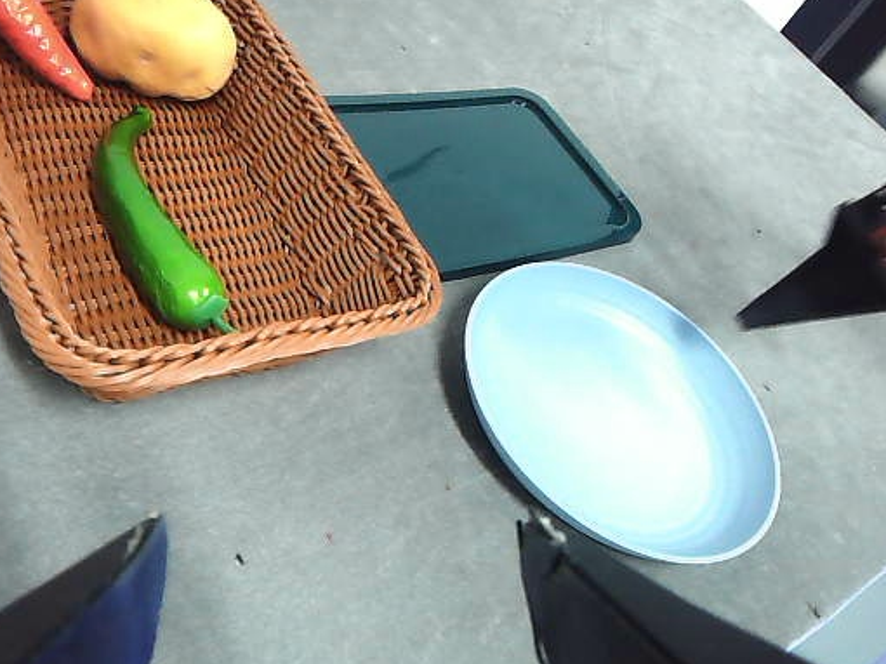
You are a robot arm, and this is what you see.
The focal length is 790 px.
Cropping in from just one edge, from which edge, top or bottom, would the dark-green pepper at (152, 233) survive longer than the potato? top
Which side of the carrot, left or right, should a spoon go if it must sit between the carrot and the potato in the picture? right
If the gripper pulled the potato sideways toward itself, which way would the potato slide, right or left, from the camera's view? right
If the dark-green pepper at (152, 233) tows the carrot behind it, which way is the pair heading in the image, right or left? right
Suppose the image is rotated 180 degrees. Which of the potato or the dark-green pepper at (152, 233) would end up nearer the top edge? the dark-green pepper
